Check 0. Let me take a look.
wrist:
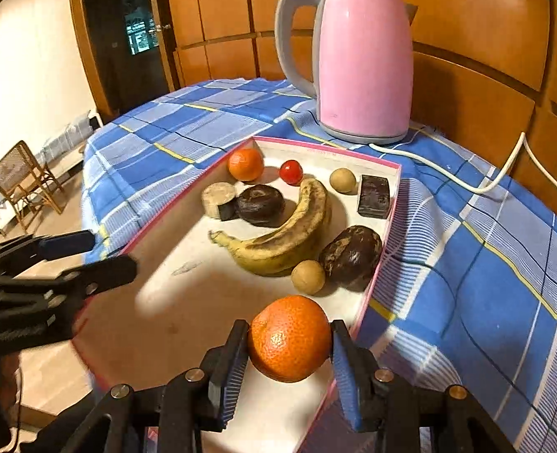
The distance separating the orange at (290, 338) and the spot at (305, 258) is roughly 10 cm.
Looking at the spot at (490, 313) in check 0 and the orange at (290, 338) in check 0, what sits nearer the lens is the orange at (290, 338) in check 0.
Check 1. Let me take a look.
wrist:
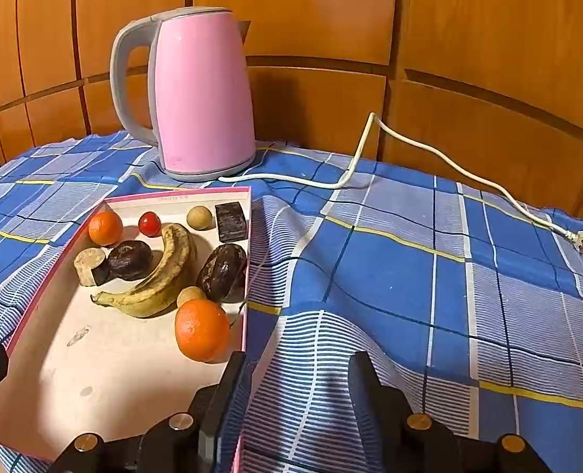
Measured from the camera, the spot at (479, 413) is 17 cm away.
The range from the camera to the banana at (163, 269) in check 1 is 25 cm.
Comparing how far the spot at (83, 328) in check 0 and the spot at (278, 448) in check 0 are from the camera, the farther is the spot at (83, 328) in check 0.
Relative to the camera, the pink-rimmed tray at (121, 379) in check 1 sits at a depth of 19 cm.
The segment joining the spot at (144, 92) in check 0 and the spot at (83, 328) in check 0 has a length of 303 cm.
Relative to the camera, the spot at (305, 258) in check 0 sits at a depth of 19 cm.
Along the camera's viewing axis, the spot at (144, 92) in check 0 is 232 cm out.
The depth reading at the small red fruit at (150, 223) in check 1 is 32 cm.
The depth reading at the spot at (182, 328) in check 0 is 17 cm.
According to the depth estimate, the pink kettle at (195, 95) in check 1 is 38 cm from the camera.
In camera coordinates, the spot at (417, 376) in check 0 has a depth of 11 cm.
